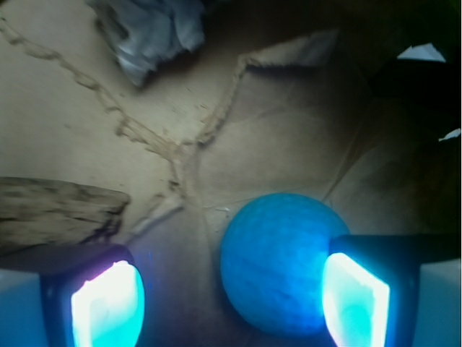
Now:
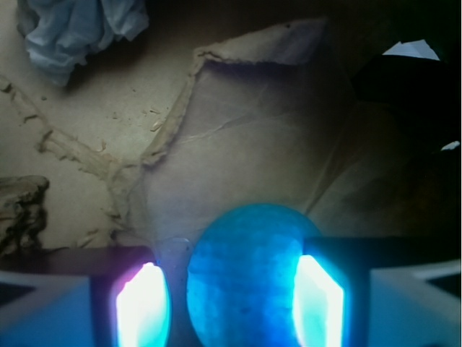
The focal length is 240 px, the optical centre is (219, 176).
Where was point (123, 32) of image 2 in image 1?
[186, 45]
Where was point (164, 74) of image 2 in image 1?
[212, 77]
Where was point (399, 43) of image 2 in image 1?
[410, 47]
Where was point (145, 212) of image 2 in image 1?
[196, 183]
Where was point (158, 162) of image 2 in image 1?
[209, 141]
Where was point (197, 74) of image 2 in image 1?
[240, 74]
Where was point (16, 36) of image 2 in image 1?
[99, 47]
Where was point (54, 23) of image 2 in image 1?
[139, 37]
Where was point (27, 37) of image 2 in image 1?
[119, 47]
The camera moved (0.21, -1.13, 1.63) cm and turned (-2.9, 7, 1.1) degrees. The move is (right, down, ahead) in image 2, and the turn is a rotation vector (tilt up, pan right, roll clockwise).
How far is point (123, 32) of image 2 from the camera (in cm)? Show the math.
Same point in image 1: (186, 45)
Lens distortion: too large to triangulate
Depth by eye ≈ 5.2 cm
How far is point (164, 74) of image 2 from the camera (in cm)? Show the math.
Same point in image 1: (212, 77)
Lens distortion: small
Corrected for the turn = (212, 77) rotated by (2.9, -7, -1.1) degrees = (180, 62)
Shift in x = 180 - 164 = 16 px
Pixels from centre = 180 - 219 = -39 px
Depth = (focal length * move right - pixels from centre * move ahead) / shift = (240 * 0.21 - (-39) * 1.63) / 16 = (50.4 - (-63.57)) / 16 = 113.97 / 16 = 7.1 cm
